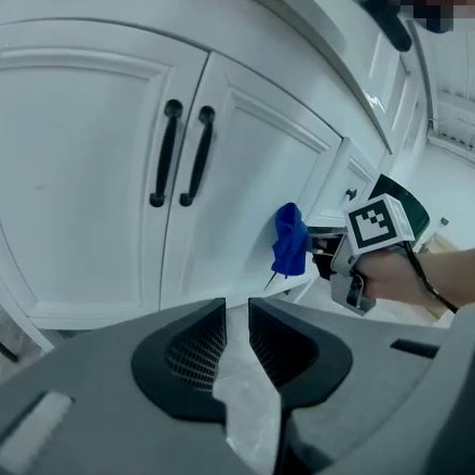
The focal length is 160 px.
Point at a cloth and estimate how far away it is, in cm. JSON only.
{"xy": [289, 238], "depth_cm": 29.3}
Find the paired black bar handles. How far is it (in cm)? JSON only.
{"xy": [166, 154], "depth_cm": 15.1}
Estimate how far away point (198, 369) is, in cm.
7.1
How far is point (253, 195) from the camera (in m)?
0.263
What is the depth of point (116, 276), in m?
0.216
